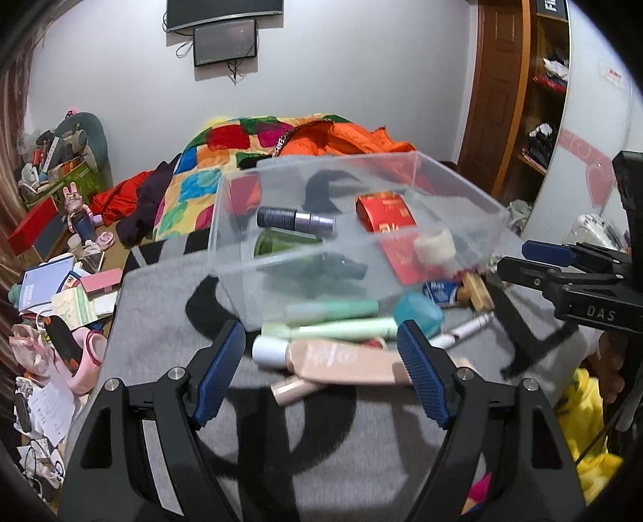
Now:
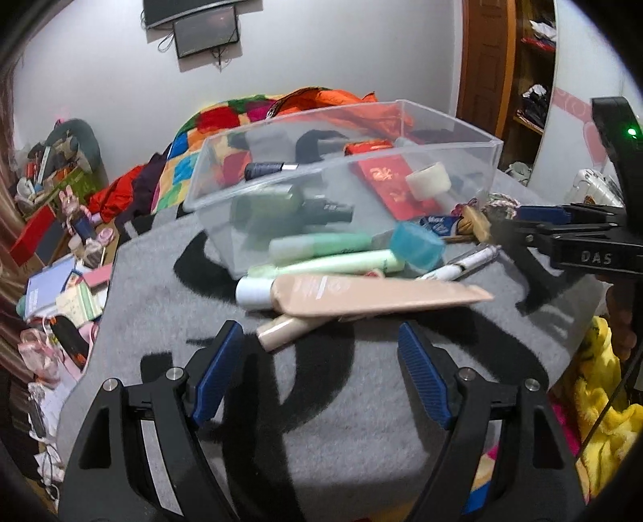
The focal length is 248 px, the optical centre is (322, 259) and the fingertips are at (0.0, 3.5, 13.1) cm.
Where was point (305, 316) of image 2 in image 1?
[315, 381]
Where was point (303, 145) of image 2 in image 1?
[314, 185]
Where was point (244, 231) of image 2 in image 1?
[257, 284]
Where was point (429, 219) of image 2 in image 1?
[430, 285]
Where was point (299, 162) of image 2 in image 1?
[311, 209]
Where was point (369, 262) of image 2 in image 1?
[374, 330]
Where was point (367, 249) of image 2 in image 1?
[373, 316]
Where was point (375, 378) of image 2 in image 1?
[371, 433]
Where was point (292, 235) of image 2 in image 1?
[307, 300]
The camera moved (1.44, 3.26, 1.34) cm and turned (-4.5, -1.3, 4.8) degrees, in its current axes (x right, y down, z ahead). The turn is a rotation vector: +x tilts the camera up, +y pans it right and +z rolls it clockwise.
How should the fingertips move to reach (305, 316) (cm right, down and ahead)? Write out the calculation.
Match in image 1: (315, 381)
Lens distortion: too large to triangulate
Depth ≈ 13.2 cm
Right of the camera = (x - centre x) × depth / focal length = (305 - 322) × 13.2 / 248 = -0.9 cm
Down from the camera = (y - centre y) × depth / focal length = (316 - 259) × 13.2 / 248 = 3.0 cm
From the fingertips = (right, down, depth) - fingertips = (-0.9, 3.0, 13.2) - (0.0, 3.5, 13.1) = (-0.9, -0.5, 0.1) cm
Would closing now pinch that exact spot? yes
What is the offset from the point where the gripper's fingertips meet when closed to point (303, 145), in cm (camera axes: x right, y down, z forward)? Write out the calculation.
Match in image 1: (314, 185)
Lens distortion: too large to triangulate
Depth ≈ 27.5 cm
Right of the camera ≈ -2.3 cm
Down from the camera ≈ -13.8 cm
From the fingertips = (right, down, depth) - fingertips = (-2.3, -13.8, 27.5) - (0.0, 3.5, 13.1) = (-2.3, -17.3, 14.4) cm
Would closing now pinch that exact spot? no
